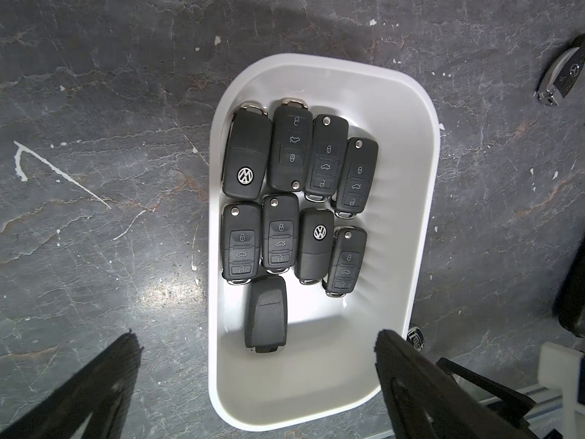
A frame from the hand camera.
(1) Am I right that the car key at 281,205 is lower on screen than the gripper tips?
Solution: no
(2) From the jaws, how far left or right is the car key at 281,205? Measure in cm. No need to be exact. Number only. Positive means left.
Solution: -2
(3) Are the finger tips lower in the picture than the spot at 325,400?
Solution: no
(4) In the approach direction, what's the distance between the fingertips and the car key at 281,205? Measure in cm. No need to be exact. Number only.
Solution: 12
